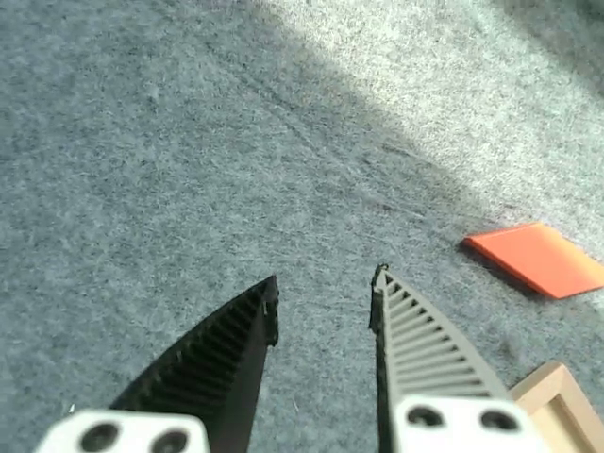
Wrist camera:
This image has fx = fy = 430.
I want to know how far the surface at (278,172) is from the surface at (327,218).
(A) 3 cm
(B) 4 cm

(A)

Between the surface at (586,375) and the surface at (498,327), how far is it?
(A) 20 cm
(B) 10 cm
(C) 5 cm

(C)

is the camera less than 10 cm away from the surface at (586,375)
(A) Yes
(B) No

(B)

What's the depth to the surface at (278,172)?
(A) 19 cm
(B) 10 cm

(A)

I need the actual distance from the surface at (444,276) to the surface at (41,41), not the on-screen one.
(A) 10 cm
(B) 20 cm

(B)

